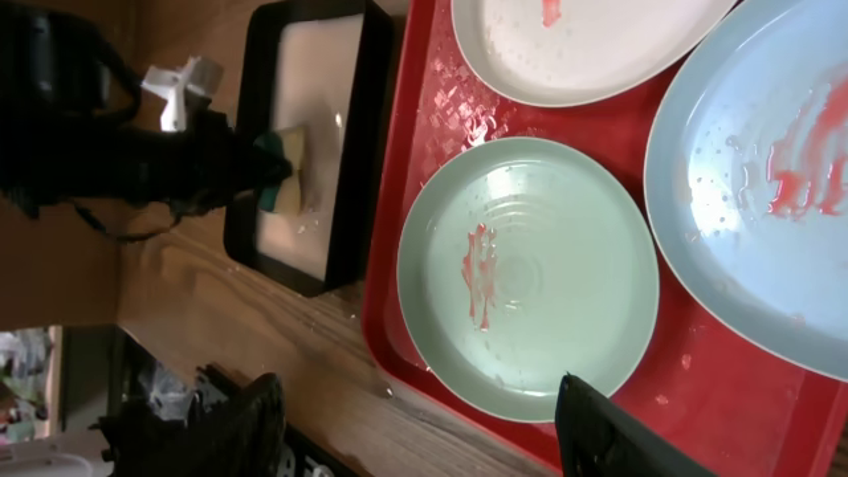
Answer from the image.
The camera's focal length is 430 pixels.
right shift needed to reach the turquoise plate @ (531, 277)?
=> Yes.
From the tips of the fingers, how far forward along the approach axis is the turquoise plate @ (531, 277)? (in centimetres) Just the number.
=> 18.1
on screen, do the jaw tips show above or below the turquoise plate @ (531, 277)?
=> Below.
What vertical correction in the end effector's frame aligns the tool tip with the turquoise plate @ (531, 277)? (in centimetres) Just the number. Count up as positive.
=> -7.4
